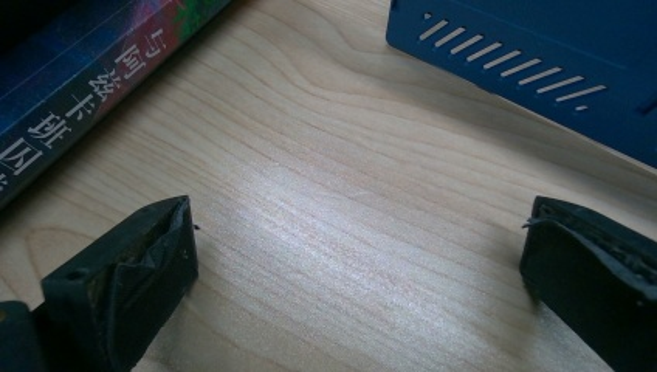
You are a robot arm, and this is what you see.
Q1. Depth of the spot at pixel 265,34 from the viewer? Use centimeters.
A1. 13.9

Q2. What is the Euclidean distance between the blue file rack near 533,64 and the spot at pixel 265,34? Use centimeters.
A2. 10.0

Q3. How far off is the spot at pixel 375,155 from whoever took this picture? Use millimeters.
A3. 113

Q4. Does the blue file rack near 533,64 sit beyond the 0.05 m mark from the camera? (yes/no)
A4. Yes.

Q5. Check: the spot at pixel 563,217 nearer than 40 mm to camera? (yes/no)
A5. No.

